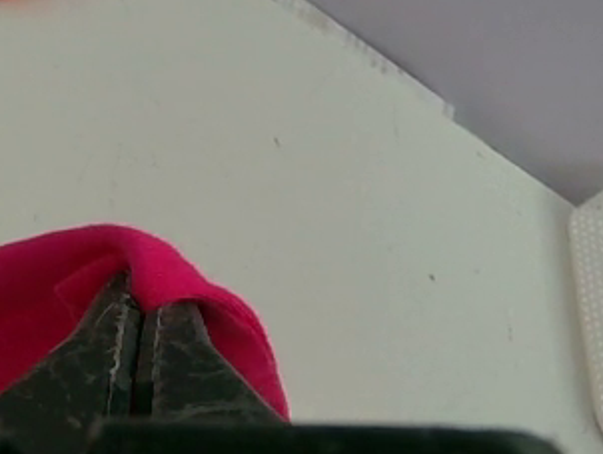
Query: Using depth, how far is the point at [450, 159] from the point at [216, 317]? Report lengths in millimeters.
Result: Roughly 780 mm in a straight line.
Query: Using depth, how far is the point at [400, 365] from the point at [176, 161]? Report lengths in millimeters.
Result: Roughly 270 mm in a straight line.
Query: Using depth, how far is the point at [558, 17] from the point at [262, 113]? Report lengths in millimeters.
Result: Roughly 335 mm in a straight line.
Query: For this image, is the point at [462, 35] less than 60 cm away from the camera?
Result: no
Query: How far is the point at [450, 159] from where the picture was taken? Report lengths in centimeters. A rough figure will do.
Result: Close to 89 cm.
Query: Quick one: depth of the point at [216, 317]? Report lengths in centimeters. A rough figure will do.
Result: The camera is 14 cm from the point at [216, 317].
